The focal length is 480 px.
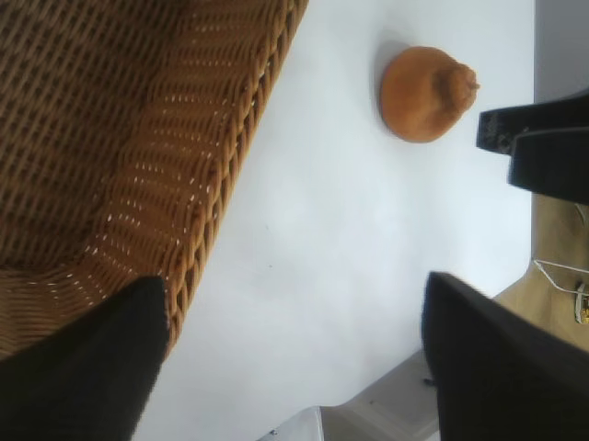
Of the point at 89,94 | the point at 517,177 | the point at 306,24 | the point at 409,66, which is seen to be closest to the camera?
the point at 517,177

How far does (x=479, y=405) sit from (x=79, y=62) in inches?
10.12

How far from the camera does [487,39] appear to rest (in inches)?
21.32

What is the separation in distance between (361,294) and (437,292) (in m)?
0.367

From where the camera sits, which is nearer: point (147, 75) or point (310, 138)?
point (147, 75)

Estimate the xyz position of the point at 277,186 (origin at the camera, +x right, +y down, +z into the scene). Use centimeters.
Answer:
(-1.9, -1.7, 38.5)

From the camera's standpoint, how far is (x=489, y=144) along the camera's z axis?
10.90 inches

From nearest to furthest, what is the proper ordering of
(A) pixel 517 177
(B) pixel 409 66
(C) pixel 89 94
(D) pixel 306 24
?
(A) pixel 517 177 → (C) pixel 89 94 → (D) pixel 306 24 → (B) pixel 409 66

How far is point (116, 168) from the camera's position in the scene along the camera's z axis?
0.924 feet

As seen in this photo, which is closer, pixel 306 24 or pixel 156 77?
pixel 156 77

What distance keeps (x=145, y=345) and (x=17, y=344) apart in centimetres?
13.5

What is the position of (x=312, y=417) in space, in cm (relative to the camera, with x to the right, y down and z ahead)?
(1.1, 20.0, 45.5)

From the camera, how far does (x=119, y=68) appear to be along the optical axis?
0.275 metres

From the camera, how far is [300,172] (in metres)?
0.398

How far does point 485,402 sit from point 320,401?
0.398 meters

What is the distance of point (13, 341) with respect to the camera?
0.681 feet

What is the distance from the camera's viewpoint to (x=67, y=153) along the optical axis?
0.265m

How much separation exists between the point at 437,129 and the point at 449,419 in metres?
0.369

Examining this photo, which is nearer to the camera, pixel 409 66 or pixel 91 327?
pixel 91 327

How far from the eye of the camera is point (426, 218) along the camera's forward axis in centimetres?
52.2

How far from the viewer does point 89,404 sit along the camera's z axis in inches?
3.23

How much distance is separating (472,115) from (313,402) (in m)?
0.359

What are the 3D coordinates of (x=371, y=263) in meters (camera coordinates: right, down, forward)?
(0.071, 0.055, 0.475)
